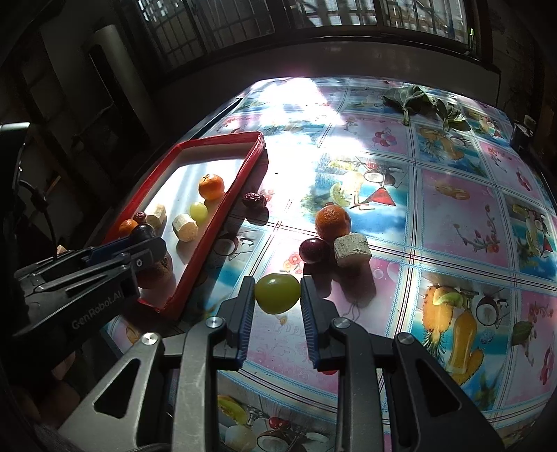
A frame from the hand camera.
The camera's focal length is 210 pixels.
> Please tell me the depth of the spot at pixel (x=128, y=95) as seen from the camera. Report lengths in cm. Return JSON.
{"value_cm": 119.3}
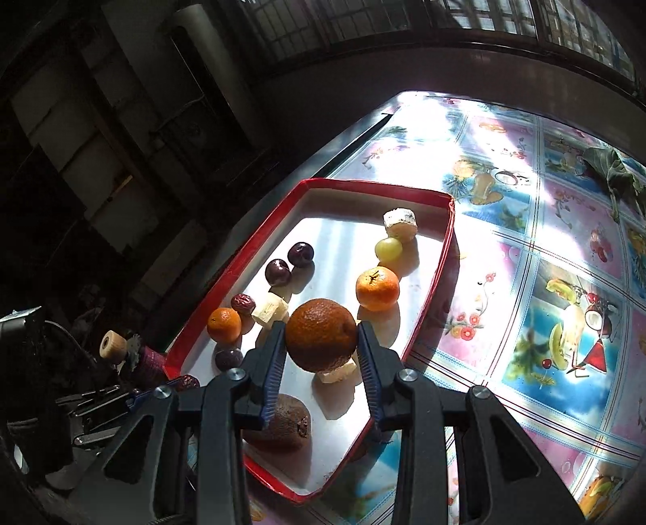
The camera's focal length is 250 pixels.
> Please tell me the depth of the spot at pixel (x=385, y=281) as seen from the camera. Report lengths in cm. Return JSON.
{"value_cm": 18.4}
